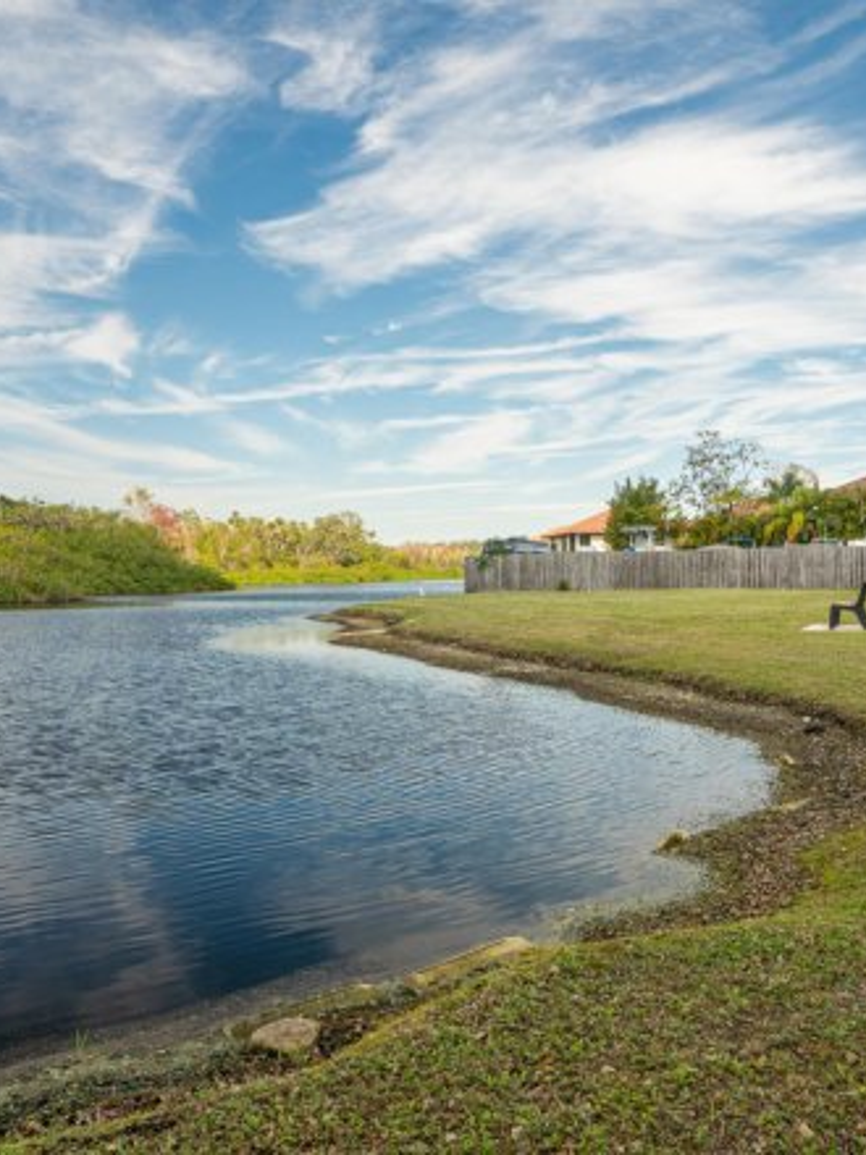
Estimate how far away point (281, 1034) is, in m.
5.645
